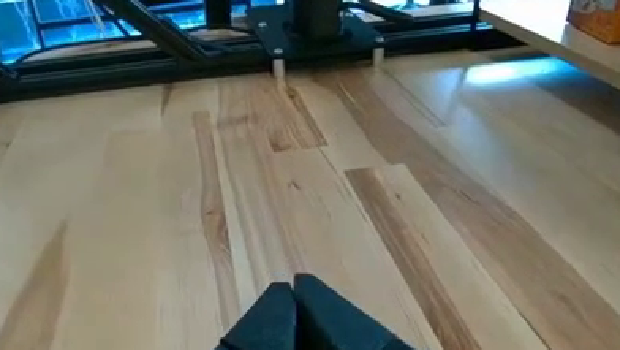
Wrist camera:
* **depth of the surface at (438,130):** 431 millimeters.
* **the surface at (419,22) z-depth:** 610 millimeters.
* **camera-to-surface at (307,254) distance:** 296 millimeters.
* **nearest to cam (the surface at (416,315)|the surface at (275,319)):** The surface at (275,319).
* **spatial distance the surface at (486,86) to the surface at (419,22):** 142 millimeters.
